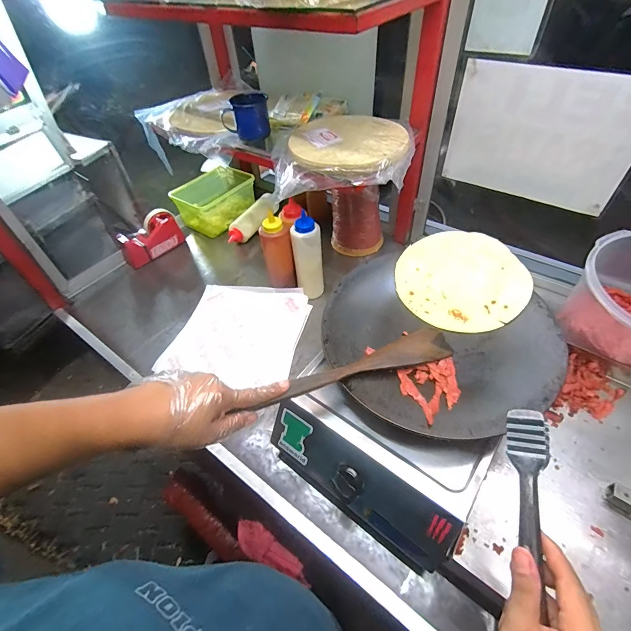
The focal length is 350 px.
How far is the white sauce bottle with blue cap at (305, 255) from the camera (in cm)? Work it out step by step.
Edge pixels: (302, 211), (311, 299)
True span ~ 18.8 cm
Span in pixels = sqrt((311 - 302)**2 + (299 - 211)**2) = 88 px
Depth = focal length * true span / span in pixels = 350 * 18.8 / 88 = 74.8 cm
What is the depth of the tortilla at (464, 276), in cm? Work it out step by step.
Edge pixels: (394, 282), (533, 282)
True span ~ 23.1 cm
Span in pixels = 533 - 394 = 139 px
Depth = focal length * true span / span in pixels = 350 * 23.1 / 139 = 58.2 cm
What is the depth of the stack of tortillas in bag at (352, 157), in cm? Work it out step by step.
Edge pixels: (272, 159), (415, 146)
True span ~ 27.2 cm
Span in pixels = sqrt((415 - 272)**2 + (159 - 146)**2) = 144 px
Depth = focal length * true span / span in pixels = 350 * 27.2 / 144 = 66.1 cm
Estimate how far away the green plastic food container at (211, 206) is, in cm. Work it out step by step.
Edge pixels: (181, 219), (254, 179)
True span ~ 24.6 cm
Span in pixels = sqrt((254 - 181)**2 + (219 - 179)**2) = 83 px
Depth = focal length * true span / span in pixels = 350 * 24.6 / 83 = 103.7 cm
